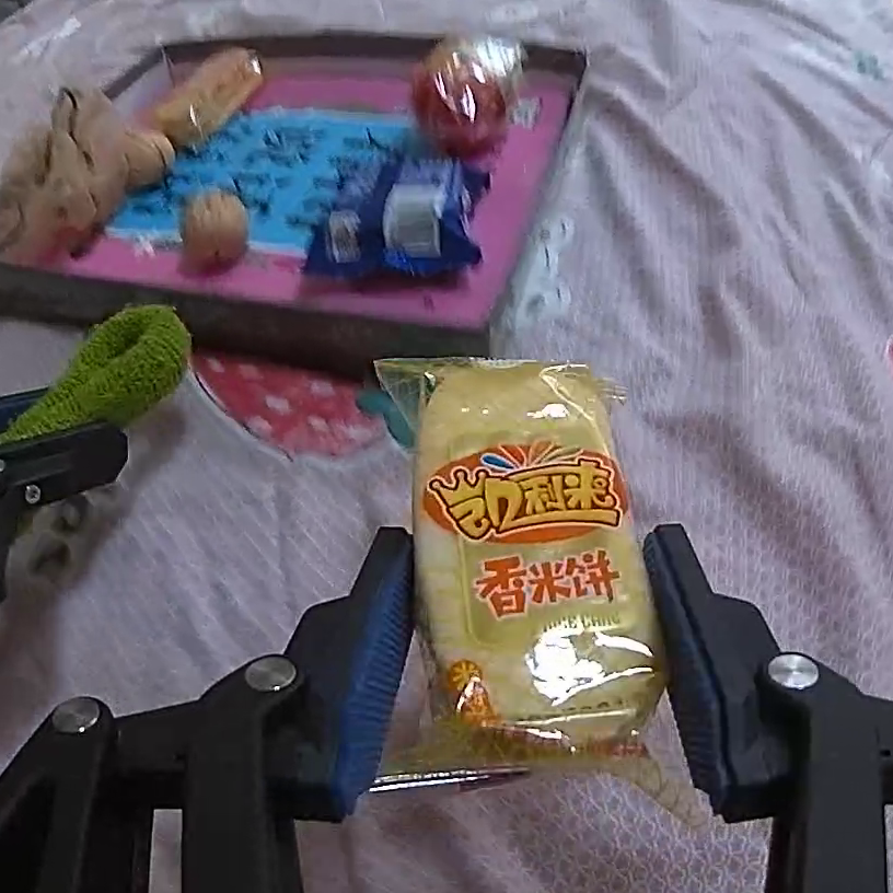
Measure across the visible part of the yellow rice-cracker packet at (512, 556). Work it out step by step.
True size ≈ 3.7 cm
Endpoints: (414, 564), (639, 546)
Apparent size = sqrt((639 - 414)^2 + (564 - 546)^2) = 226 px
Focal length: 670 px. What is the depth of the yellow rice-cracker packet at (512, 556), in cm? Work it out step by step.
Distance from the camera = focal length * true size / apparent size = 670 * 3.7 / 226 = 11.0 cm
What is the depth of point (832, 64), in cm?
41.7
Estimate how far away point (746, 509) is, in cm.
19.5
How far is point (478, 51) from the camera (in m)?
0.304
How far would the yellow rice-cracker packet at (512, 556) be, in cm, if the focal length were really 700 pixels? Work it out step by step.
Distance from the camera = focal length * true size / apparent size = 700 * 3.7 / 226 = 11.5 cm
